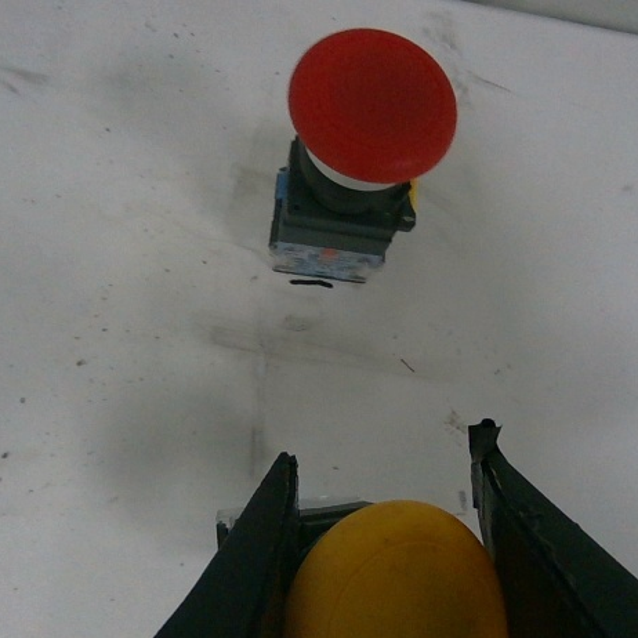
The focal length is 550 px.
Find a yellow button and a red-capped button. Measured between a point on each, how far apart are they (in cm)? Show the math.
Yellow button: pixel (390, 586), depth ≈ 7.5 cm
Red-capped button: pixel (354, 140), depth ≈ 11.6 cm
Difference across the image ≈ 7.6 cm
Depth difference = 11.6 − 7.5 = 4.1 cm
Straight-line distance = √(difference across the image² + depth difference²) = √(7.6² + 4.1²) = 8.6 cm
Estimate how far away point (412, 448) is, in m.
0.177
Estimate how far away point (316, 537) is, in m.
0.090
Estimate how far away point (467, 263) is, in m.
0.197
